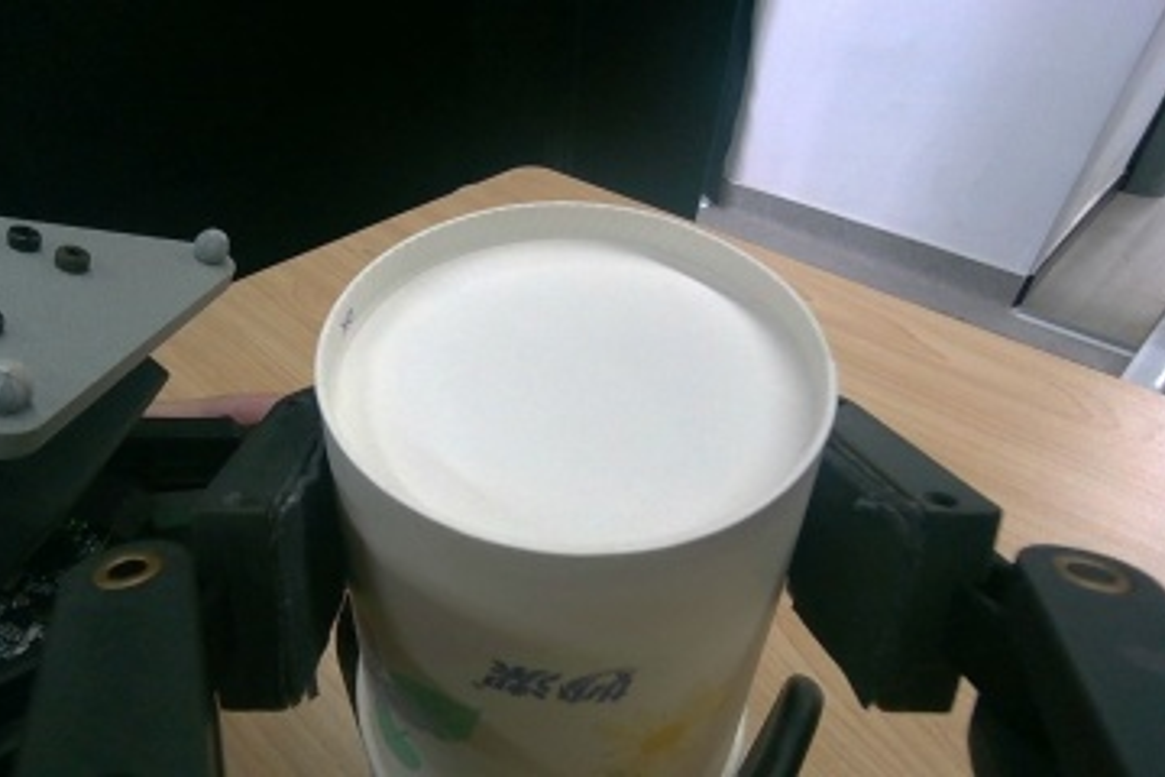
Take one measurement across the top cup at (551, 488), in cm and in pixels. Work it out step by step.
Real size ~ 4.7 cm
Edge pixels: (338, 488), (810, 488)
Apparent size = 810 - 338 = 472 px
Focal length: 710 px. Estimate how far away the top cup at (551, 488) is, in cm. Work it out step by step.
Distance = focal length * real size / apparent size = 710 * 4.7 / 472 = 7.1 cm
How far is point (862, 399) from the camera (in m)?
0.372
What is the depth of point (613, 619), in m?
0.064
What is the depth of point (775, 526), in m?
0.067
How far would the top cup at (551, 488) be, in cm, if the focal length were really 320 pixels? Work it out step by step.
Distance = focal length * real size / apparent size = 320 * 4.7 / 472 = 3.2 cm
